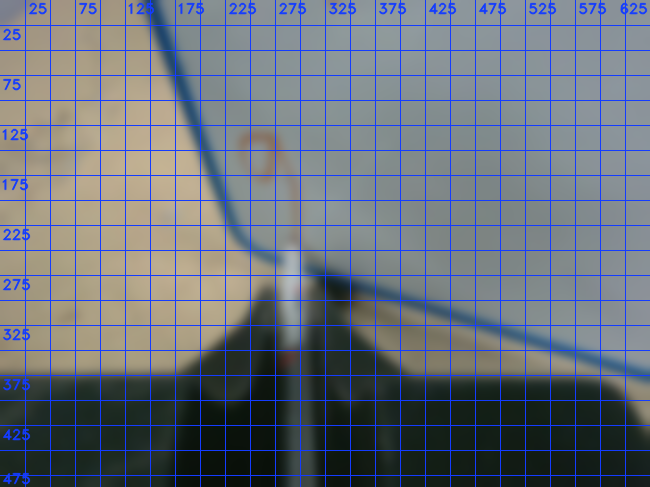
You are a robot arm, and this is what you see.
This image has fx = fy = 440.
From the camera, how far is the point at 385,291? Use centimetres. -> 21.0 cm
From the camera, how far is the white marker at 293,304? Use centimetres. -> 14.3 cm
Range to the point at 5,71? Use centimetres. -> 39.5 cm
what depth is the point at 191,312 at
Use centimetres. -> 24.6 cm
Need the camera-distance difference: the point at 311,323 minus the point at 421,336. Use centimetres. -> -8.3 cm
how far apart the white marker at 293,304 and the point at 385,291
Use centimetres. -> 7.8 cm
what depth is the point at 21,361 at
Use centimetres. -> 25.5 cm
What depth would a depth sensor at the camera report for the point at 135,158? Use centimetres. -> 30.8 cm
